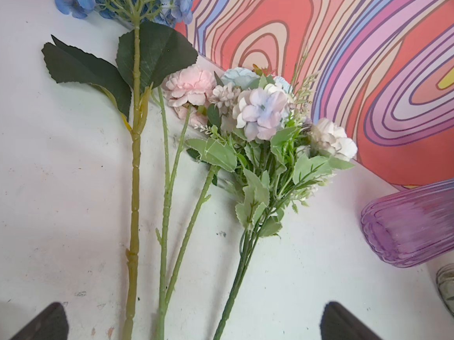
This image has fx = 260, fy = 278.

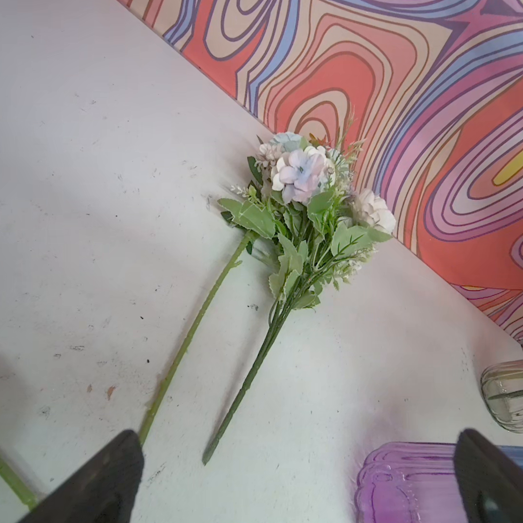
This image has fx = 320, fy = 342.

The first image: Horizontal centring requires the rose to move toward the left.
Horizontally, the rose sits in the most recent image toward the right.
